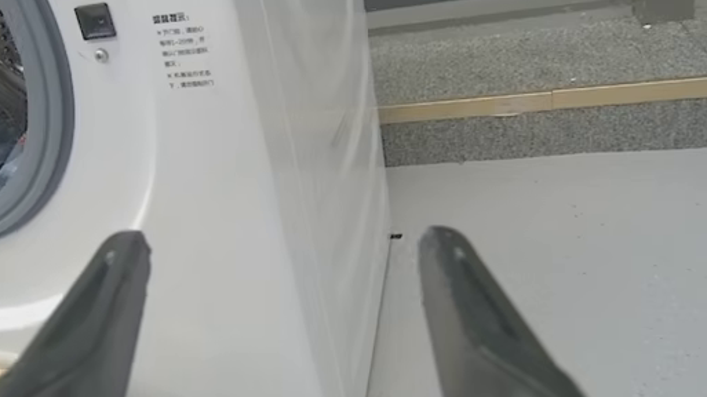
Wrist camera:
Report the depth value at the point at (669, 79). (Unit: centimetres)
around 102.6 centimetres
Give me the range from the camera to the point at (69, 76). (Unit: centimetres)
around 43.4 centimetres
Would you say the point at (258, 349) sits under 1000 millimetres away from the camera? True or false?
true
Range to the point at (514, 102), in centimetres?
around 106.2 centimetres
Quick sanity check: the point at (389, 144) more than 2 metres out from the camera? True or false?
false
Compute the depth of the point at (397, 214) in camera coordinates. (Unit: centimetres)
around 102.7 centimetres
